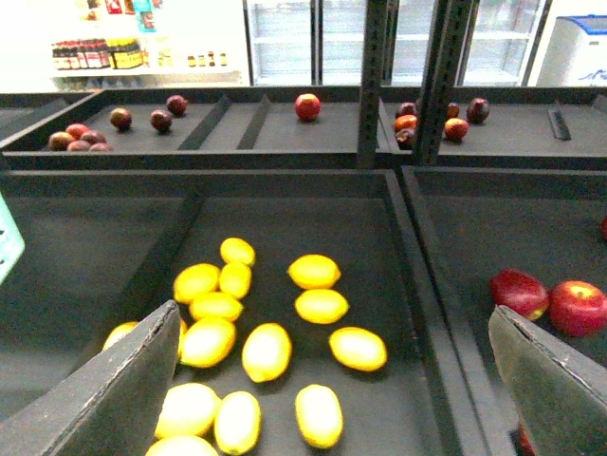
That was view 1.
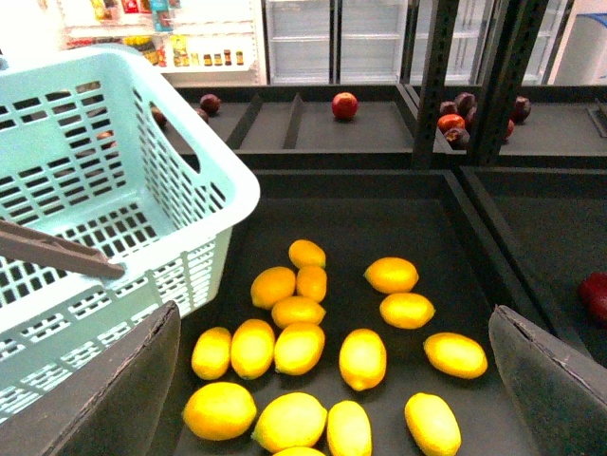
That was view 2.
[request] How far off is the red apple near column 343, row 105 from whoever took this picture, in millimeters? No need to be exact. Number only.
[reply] 1343
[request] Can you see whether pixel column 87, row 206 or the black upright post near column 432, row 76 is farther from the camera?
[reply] black upright post near column 432, row 76
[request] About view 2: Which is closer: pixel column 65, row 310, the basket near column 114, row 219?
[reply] pixel column 65, row 310
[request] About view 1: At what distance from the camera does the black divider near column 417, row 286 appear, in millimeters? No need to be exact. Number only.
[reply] 597
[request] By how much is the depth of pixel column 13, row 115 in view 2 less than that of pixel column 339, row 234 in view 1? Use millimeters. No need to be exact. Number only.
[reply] 471
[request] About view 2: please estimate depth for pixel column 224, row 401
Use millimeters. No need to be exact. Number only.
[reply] 464
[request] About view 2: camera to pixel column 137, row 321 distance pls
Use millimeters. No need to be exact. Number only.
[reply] 331
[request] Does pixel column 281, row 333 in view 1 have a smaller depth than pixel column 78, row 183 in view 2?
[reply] No.
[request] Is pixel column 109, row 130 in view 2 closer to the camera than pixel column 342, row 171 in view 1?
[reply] Yes.
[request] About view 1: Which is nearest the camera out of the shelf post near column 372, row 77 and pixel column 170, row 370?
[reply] pixel column 170, row 370
